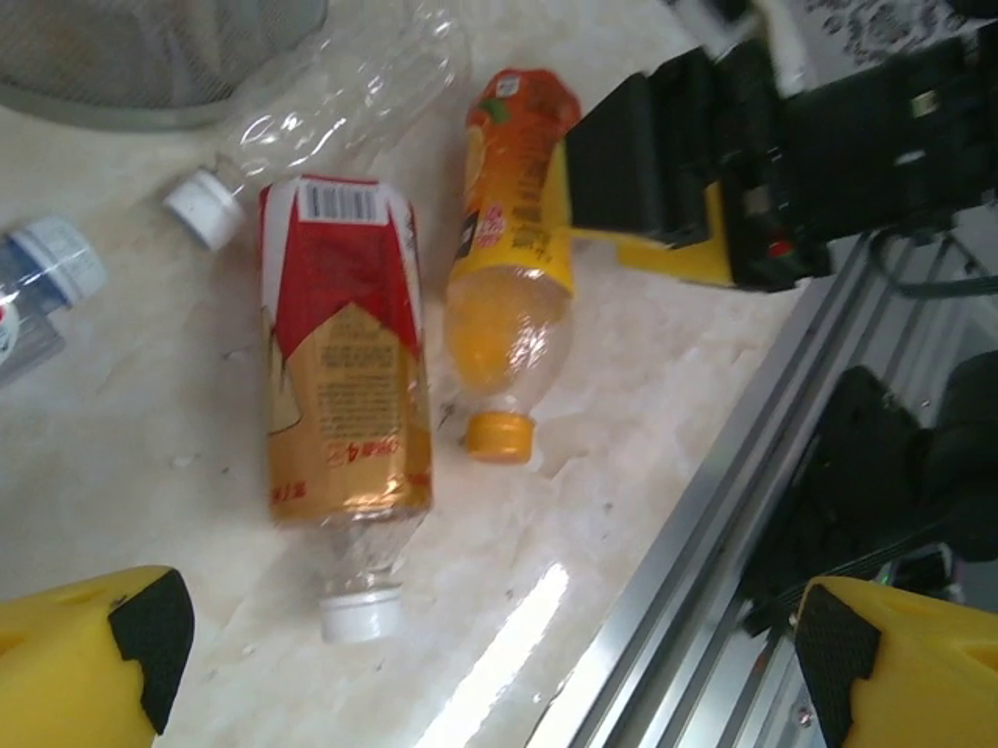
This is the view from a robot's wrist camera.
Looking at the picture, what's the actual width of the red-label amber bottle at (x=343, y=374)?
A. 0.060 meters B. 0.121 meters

A. 0.060 meters

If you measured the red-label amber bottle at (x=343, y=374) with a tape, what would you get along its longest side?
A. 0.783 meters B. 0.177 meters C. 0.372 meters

B. 0.177 meters

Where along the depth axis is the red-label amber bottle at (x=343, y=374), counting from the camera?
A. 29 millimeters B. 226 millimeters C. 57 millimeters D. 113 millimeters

B. 226 millimeters

